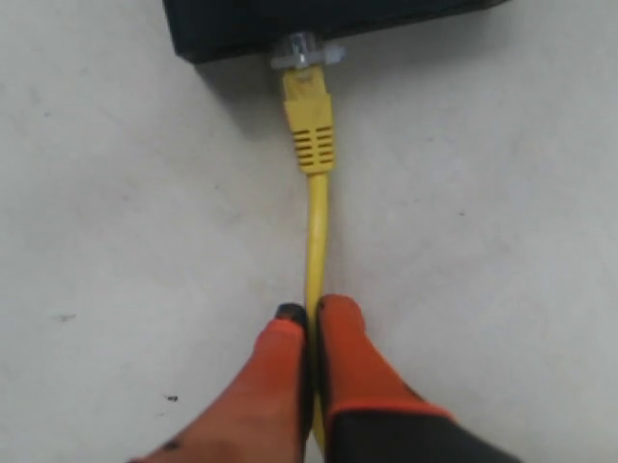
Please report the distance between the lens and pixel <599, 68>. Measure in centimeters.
Close to 13.7 centimeters.
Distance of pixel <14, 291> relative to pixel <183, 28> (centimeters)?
It comes to 9.2 centimeters.
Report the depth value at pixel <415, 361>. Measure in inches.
5.9 inches.
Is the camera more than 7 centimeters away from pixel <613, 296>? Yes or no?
Yes.
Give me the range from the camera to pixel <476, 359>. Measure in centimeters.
15.3 centimeters or so.
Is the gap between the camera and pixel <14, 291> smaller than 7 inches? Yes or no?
Yes.
